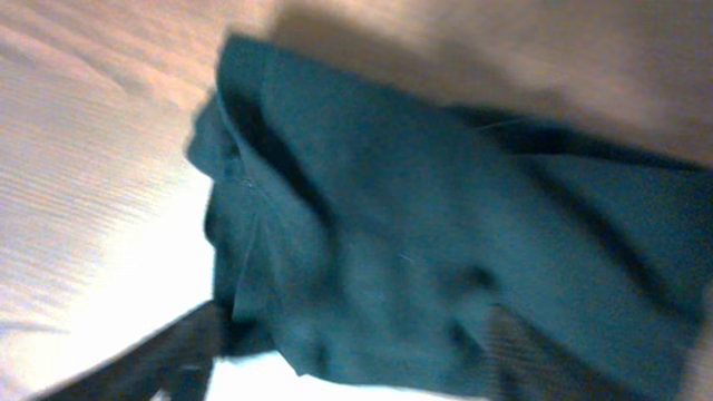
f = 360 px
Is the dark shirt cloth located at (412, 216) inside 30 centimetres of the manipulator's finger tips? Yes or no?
Yes
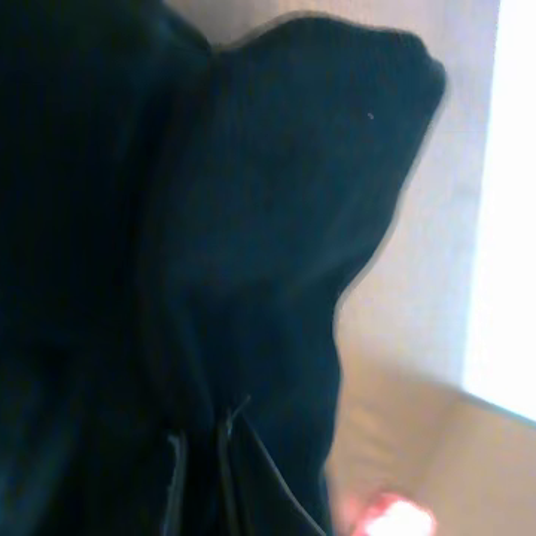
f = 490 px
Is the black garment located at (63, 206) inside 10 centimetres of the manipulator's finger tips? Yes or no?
Yes
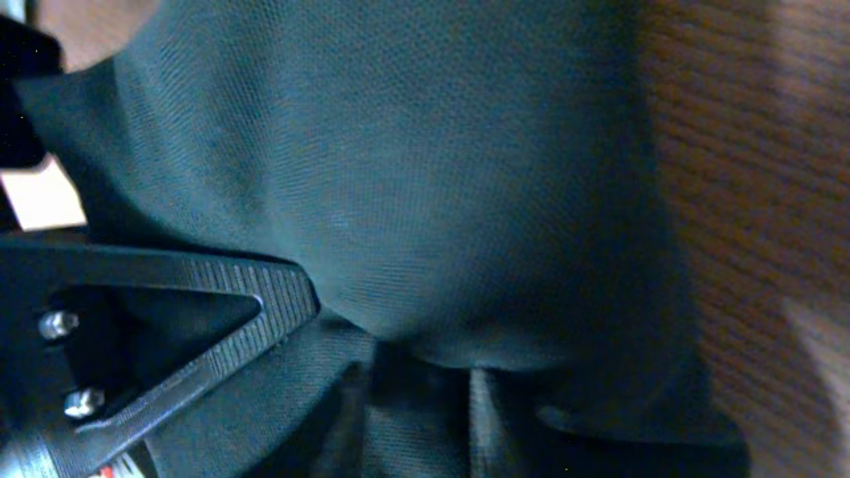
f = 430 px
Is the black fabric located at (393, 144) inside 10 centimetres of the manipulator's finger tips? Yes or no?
Yes
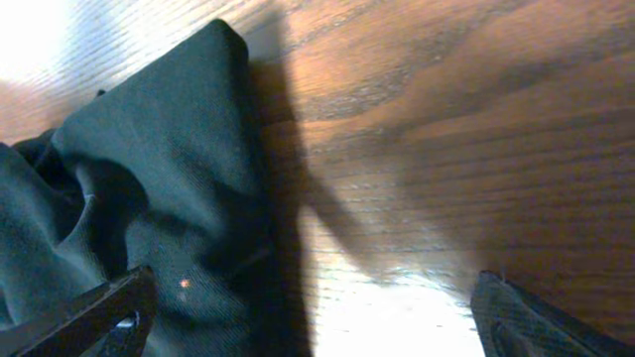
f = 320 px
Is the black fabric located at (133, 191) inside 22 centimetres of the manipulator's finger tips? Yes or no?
Yes
